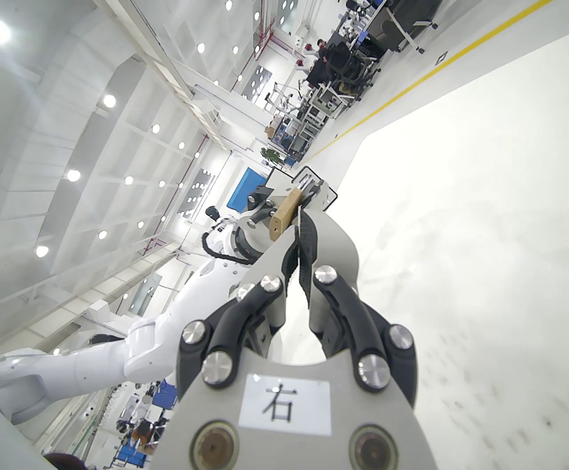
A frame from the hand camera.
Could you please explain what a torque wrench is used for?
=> It is used to tighten a bolt or nut to a specific torque.
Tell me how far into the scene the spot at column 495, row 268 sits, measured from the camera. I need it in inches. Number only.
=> 6.8
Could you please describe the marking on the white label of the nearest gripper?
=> It has a single black character, 右, printed on it.
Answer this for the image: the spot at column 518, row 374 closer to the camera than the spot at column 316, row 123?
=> Yes.
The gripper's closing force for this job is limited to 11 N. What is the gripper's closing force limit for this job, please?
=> The closing force is limited to 11 N.
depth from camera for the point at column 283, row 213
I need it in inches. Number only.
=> 6.4
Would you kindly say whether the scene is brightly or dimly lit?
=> Brightly lit.
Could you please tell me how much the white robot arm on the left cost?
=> Can't tell from the photo.
